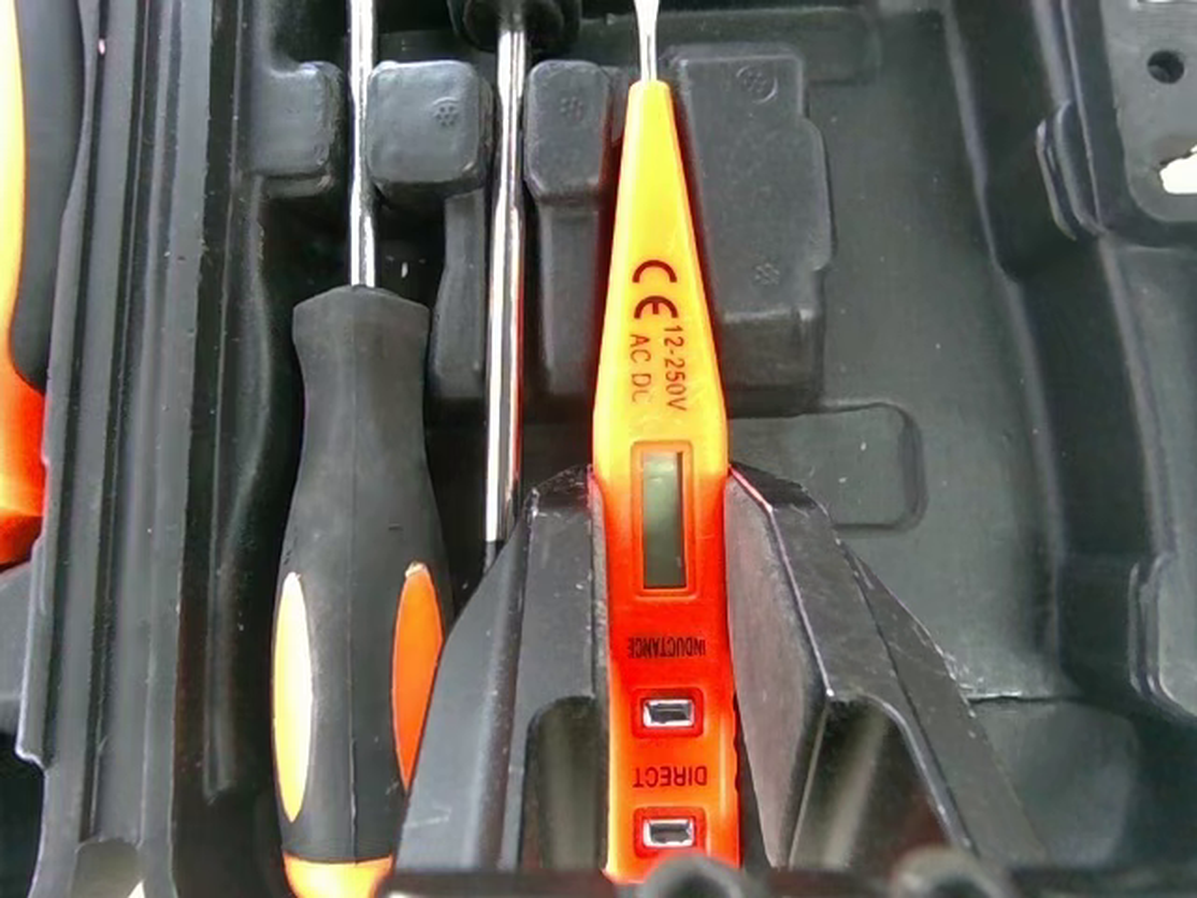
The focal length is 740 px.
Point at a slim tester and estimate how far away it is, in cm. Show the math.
Location: (661, 468)
Edge pixels: (594, 441), (727, 438)
Apparent span = sqrt((727 - 594)^2 + (441 - 438)^2) = 133 px
True span ≈ 1.7 cm
Distance = focal length * true span / apparent span = 740 * 1.7 / 133 = 9.5 cm
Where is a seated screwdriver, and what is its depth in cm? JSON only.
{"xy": [358, 620], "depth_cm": 9.3}
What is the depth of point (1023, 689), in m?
0.11
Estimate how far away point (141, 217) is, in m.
0.10
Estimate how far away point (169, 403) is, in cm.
9.7
